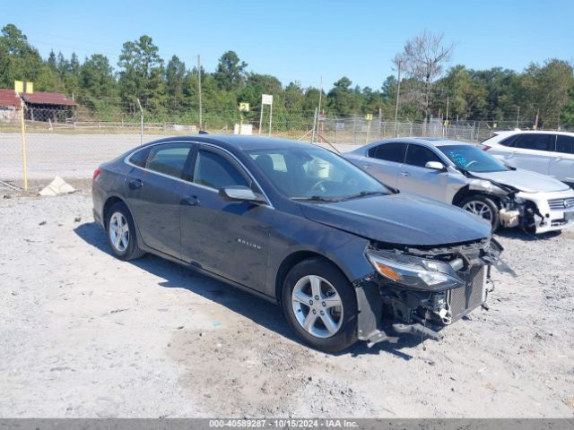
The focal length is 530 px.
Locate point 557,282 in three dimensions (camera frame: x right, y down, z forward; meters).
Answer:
(3.20, 0.80, 6.23)

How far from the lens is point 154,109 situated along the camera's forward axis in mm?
55500

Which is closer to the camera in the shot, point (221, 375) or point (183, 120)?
point (221, 375)

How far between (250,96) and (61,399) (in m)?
63.7

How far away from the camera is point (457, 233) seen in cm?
419

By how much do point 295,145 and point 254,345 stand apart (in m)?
2.29

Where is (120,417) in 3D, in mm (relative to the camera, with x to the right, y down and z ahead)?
(-1022, 1248, 3234)

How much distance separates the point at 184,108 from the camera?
187 feet

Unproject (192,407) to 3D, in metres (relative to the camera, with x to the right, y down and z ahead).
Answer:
(-0.61, 1.23, 3.37)

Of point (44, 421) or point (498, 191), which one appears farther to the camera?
point (498, 191)

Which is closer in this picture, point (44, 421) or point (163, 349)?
point (44, 421)

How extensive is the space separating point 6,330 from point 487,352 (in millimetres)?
3987

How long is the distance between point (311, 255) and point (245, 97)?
208 ft

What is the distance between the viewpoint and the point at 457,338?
4.54m

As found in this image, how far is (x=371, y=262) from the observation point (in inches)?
151

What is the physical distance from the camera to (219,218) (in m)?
4.91

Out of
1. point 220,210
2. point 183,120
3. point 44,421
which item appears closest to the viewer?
point 44,421

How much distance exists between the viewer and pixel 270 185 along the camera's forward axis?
4664 mm

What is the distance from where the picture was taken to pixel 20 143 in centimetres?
2461

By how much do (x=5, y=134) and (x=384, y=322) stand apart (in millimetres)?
33926

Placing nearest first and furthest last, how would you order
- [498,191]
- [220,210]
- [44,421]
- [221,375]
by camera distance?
[44,421] < [221,375] < [220,210] < [498,191]

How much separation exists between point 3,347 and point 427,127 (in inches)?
1580

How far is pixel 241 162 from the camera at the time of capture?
4.92 meters
